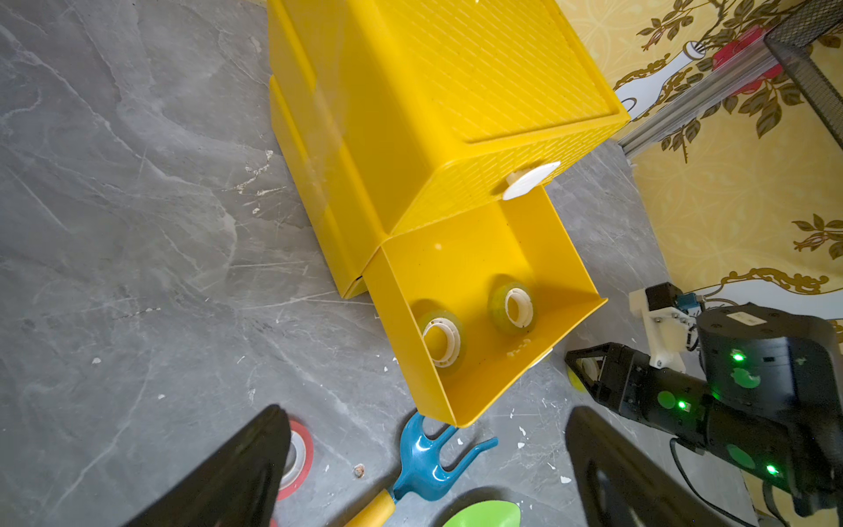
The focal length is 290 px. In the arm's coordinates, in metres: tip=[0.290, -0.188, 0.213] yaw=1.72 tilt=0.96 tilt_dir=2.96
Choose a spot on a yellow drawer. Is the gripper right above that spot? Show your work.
Yellow drawer: at (440, 268)
Going straight down, the gripper lands at: (326, 405)
Gap right in the image: about 0.078 m
Gap up in the image: about 0.112 m
Image right, in the arm's axes = (cos(yaw), sin(yaw)) = (cos(1.72), sin(1.72)) = (-0.149, 0.989)
Image up, in the arm's axes = (-sin(yaw), cos(yaw)) = (-0.989, -0.149)
Move = gap right * image right + gap up * image up = 0.078 * (-0.149, 0.989) + 0.112 * (-0.989, -0.149) = (-0.122, 0.060) m
Goal = tip + move = (0.290, -0.188) + (-0.122, 0.060) = (0.168, -0.128) m
Length of the move = sqrt((-0.122)^2 + 0.060^2) = 0.136 m
Lined up (within 0.02 m)? 0.136 >= 0.02, so no
